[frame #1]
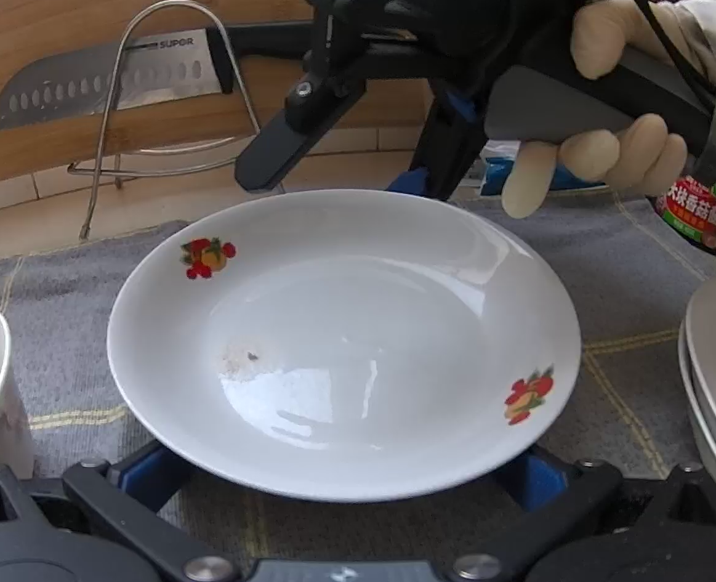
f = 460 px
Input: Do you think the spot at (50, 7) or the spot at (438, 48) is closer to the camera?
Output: The spot at (438, 48)
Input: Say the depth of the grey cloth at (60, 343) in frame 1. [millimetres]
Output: 190 millimeters
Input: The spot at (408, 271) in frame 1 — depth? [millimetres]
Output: 207 millimeters
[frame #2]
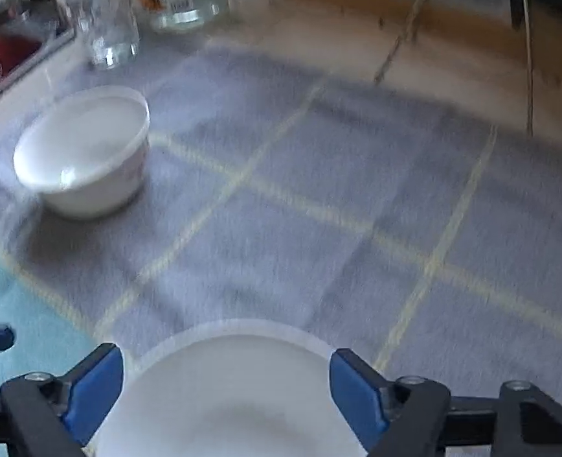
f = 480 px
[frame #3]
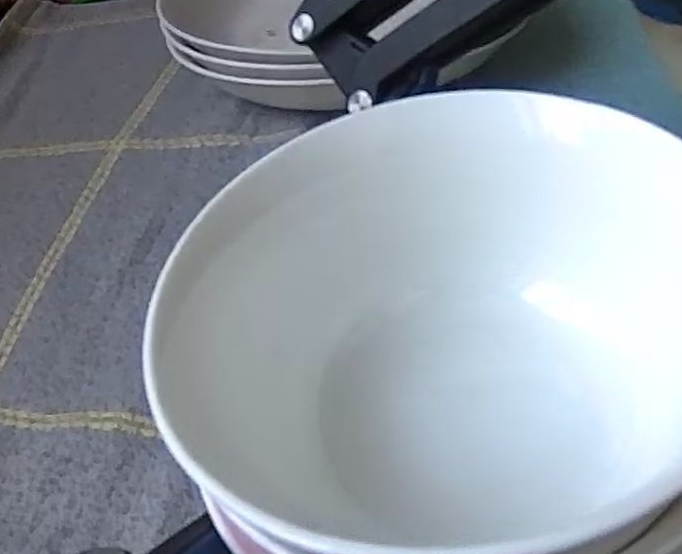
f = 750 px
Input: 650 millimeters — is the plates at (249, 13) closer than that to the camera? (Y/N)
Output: Y
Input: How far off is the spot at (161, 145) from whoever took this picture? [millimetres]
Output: 313 millimeters
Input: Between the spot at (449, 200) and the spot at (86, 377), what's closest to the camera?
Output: The spot at (449, 200)
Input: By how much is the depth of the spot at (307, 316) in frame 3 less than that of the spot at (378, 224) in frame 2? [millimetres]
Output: 183 millimeters
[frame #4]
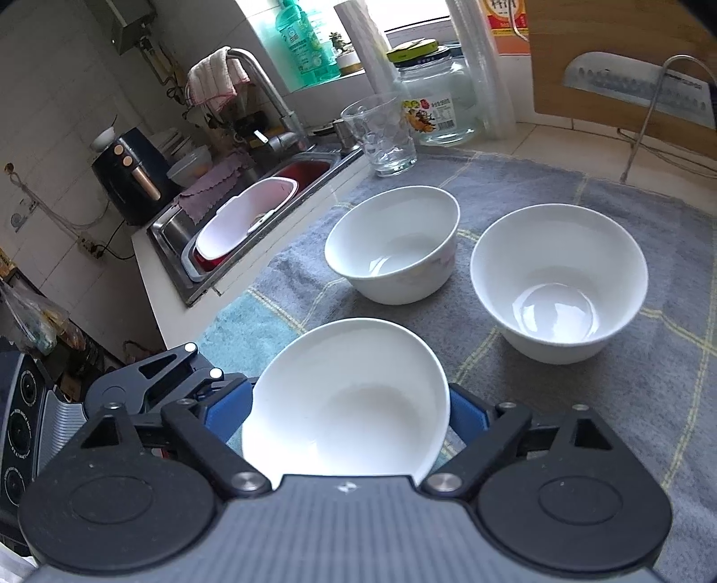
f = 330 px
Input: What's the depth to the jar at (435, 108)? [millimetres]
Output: 374 millimeters
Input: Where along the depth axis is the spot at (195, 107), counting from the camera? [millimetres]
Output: 1020 millimeters
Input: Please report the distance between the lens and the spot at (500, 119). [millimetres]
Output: 362 millimeters
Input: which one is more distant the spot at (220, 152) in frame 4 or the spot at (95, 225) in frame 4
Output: The spot at (95, 225) in frame 4
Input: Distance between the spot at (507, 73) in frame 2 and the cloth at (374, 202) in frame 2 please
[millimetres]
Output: 229 millimeters
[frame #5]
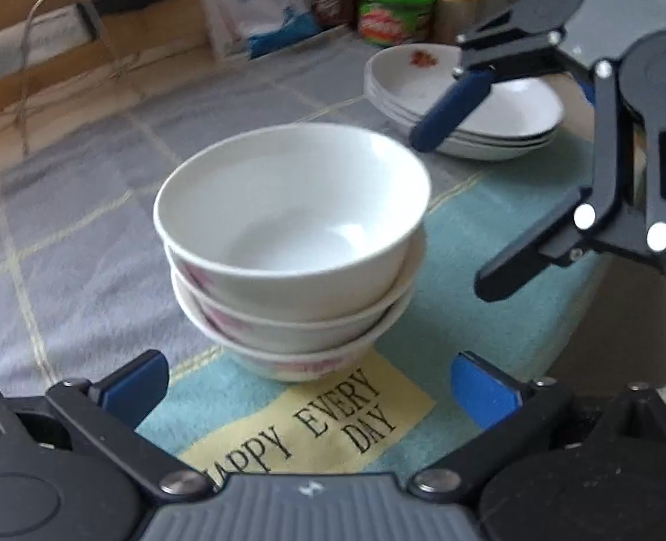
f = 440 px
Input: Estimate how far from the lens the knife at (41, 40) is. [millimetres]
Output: 318 millimeters
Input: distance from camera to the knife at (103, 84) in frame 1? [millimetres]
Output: 251 millimeters
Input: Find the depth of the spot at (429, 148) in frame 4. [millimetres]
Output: 426 millimeters
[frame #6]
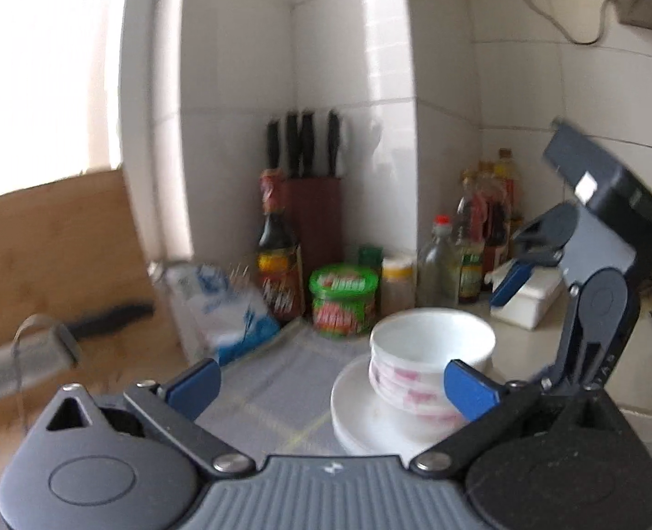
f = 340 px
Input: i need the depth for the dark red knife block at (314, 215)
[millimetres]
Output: 552 millimeters
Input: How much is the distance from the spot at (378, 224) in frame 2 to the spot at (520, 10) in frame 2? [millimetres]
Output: 212 millimeters
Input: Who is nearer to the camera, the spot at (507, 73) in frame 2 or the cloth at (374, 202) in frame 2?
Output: The cloth at (374, 202) in frame 2
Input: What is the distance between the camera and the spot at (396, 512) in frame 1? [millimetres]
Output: 131 millimeters
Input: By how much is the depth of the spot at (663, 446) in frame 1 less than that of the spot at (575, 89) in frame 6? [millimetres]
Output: 449 millimeters
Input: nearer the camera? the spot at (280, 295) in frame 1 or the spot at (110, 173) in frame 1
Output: The spot at (280, 295) in frame 1
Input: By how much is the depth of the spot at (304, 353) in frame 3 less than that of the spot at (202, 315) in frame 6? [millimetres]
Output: 304 millimeters
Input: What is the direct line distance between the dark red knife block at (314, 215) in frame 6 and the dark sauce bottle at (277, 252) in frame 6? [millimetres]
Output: 98 millimeters
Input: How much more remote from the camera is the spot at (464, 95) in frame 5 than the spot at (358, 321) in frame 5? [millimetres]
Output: 52 millimeters
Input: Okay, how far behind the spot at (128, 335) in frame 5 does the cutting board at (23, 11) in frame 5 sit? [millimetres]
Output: 94 millimeters
